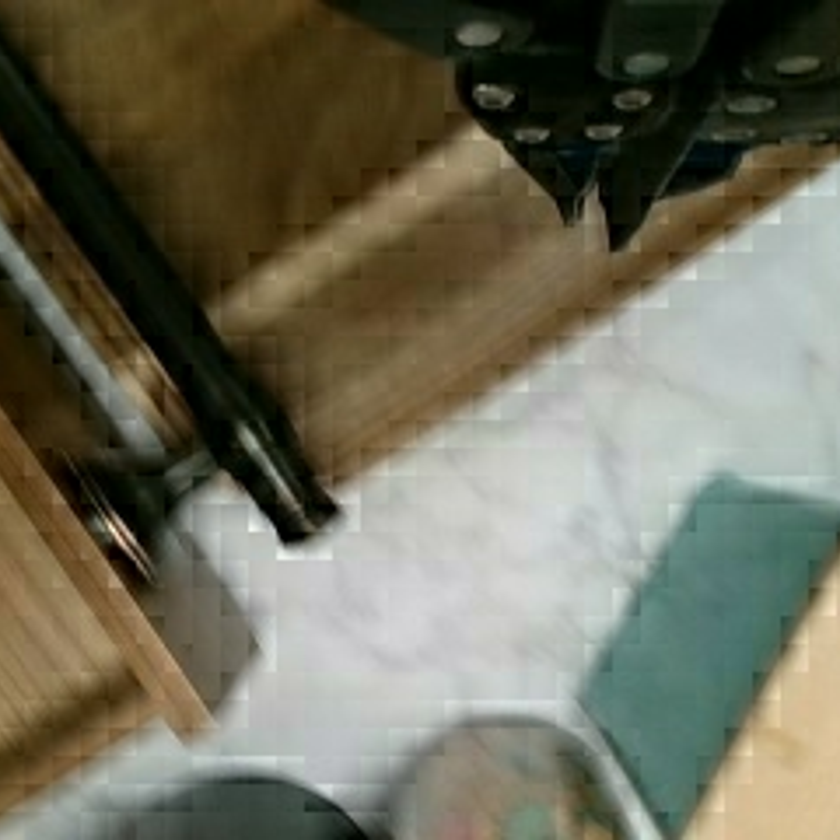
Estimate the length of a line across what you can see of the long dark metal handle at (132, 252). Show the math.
Actual span: about 2.0 cm
Edges: (101, 276), (152, 238)
Span in the image = sqrt((152 - 101)^2 + (276 - 238)^2) = 64 px
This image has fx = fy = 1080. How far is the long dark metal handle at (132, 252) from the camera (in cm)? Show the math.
Depth = focal length * actual span / span in the image = 1080 * 2.0 / 64 = 33.8 cm
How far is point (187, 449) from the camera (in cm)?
35.2
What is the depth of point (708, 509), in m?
0.394
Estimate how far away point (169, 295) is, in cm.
34.7
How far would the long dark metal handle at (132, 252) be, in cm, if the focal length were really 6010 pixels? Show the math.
Depth = focal length * actual span / span in the image = 6010 * 2.0 / 64 = 187.8 cm
